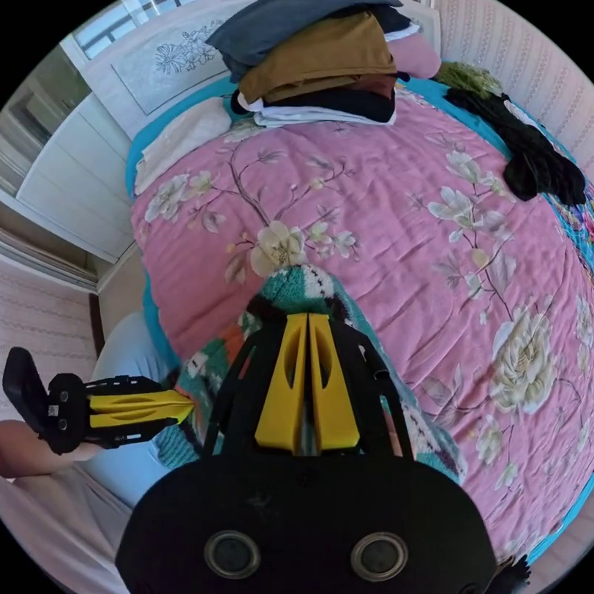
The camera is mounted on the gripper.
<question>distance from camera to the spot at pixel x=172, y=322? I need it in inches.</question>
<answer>11.7</answer>
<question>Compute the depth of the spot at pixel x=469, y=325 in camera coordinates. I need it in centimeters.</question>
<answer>22.2</answer>
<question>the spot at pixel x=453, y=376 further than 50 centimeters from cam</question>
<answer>No.</answer>
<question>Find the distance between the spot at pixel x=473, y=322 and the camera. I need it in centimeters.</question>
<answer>22.2</answer>
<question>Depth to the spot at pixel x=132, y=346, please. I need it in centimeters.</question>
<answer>30.2</answer>
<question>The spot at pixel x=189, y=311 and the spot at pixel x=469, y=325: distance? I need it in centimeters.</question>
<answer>41.1</answer>
